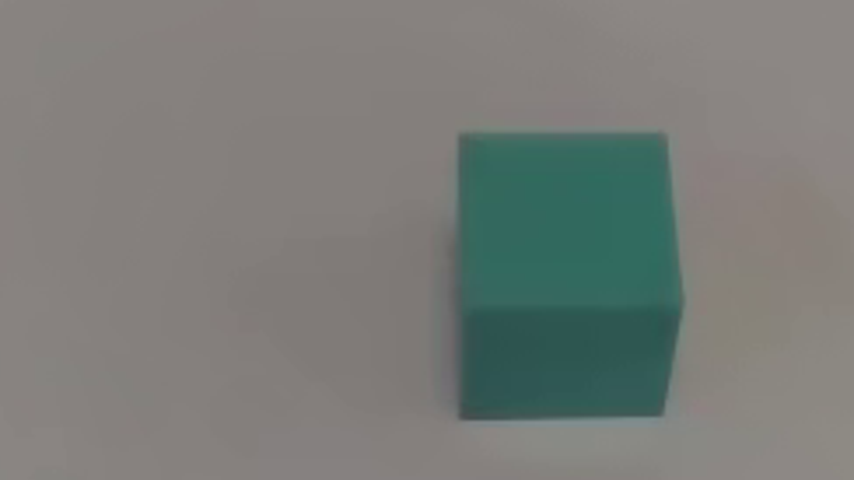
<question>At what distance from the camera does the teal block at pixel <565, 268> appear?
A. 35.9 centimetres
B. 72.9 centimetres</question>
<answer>A. 35.9 centimetres</answer>
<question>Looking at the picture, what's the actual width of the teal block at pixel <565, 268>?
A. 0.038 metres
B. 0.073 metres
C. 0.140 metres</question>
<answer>A. 0.038 metres</answer>
